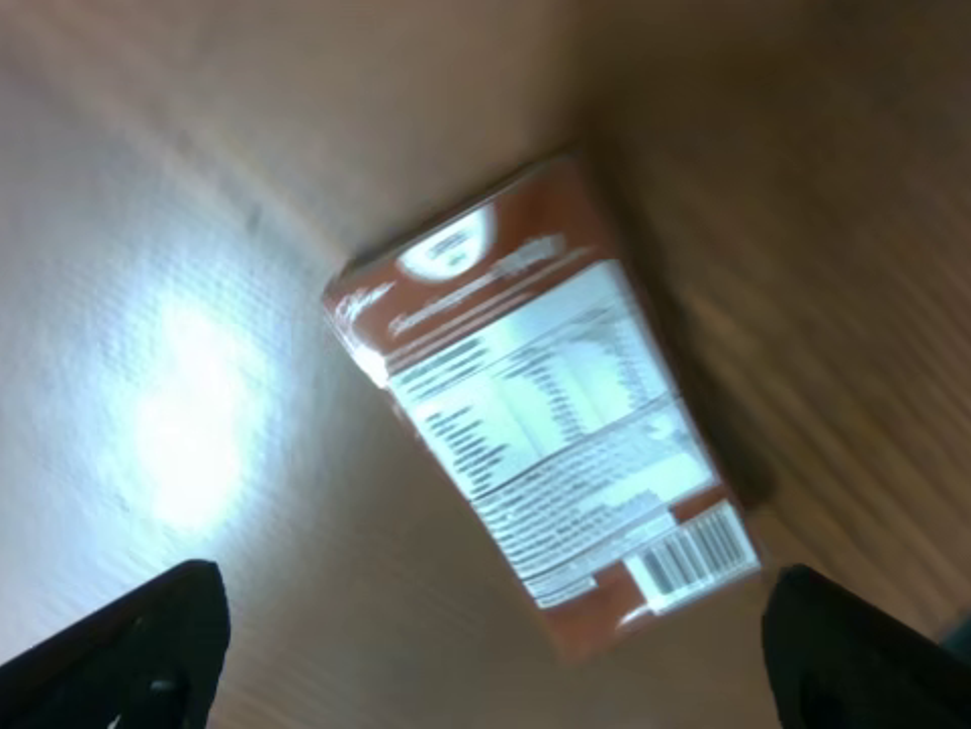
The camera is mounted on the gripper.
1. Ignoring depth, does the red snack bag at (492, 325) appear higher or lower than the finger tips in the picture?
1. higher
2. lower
1.
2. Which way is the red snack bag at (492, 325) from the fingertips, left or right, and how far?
0.1 centimeters to the right
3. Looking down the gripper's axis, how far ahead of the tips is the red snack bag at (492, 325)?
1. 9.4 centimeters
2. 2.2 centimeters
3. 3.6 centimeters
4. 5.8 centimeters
1.
